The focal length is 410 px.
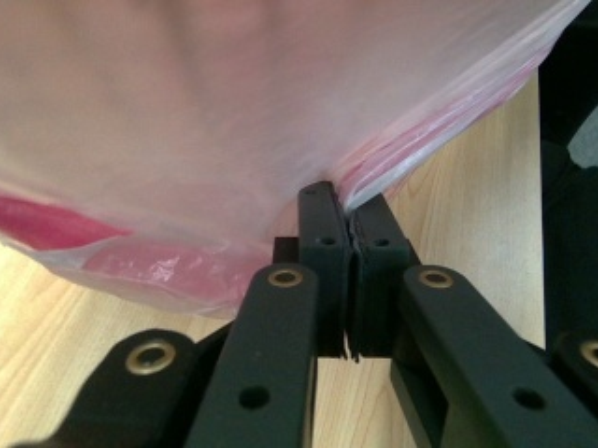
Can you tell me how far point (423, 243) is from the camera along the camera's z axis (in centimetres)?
29.0

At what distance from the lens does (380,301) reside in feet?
0.272

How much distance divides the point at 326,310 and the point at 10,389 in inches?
10.11

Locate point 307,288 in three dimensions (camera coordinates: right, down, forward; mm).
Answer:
(2, 11, 72)

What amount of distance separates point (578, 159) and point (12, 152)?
1.308 metres

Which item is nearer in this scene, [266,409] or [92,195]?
[266,409]

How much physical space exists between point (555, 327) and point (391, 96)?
24.3cm

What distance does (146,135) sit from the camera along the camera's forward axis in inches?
6.17

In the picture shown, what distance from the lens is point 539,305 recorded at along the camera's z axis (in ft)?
0.885

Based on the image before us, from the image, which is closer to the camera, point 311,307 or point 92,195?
point 311,307

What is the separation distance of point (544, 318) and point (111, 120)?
11.67 inches

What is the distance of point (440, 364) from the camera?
0.061m

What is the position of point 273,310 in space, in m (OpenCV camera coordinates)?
(-0.004, 0.014, 0.067)

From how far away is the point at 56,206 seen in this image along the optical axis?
0.146m

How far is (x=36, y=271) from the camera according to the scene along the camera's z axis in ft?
0.923

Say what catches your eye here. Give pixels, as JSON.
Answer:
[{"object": "film", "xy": [223, 140]}]

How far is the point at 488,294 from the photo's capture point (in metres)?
0.274
